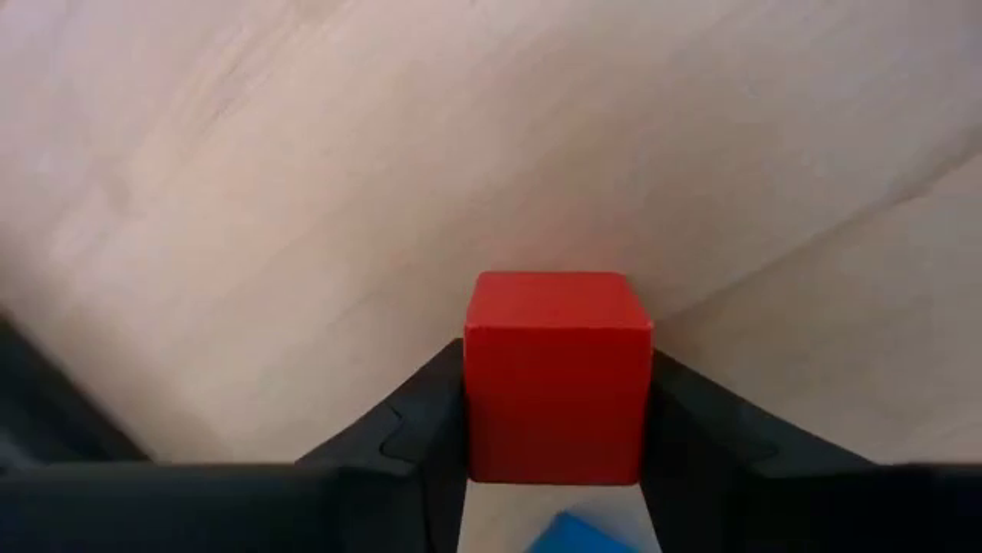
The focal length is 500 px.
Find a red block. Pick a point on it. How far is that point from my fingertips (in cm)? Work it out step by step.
Where the fingertips would meet: at (541, 368), depth ≈ 11.0 cm
Red block: at (557, 331), depth ≈ 7.5 cm
Ahead = object depth - fingertip depth = 7.5 - 11.0 = -3.5 cm
Right of the fingertips ≈ -0.1 cm
Down from the fingertips ≈ -1.2 cm
Straight-line distance = sqrt(ahead^2 + right^2 + down^2) = sqrt((-3.5)^2 + (-0.1)^2 + (-1.2)^2) = 3.7 cm
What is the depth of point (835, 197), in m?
0.095
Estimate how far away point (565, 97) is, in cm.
9.5
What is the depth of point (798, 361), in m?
0.105
